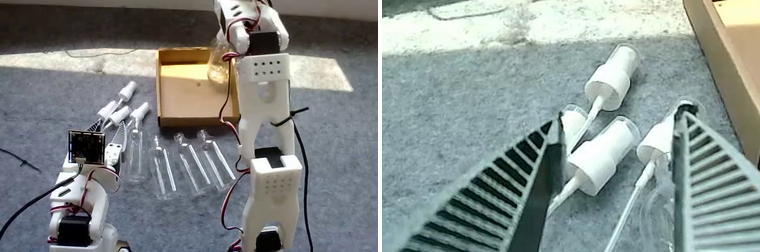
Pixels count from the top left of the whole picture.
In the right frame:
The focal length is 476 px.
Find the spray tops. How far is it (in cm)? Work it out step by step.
Position in the image: (603, 157)
Opposite edges: (588, 140), (617, 165)
Apparent size = √((617 - 588)² + (165 - 140)²) = 38 px
Actual size ≈ 1.9 cm
Distance = focal length · actual size / apparent size = 476 · 1.9 / 38 = 23.8 cm
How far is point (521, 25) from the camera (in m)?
0.347
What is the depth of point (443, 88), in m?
0.313
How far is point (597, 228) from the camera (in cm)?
23.0
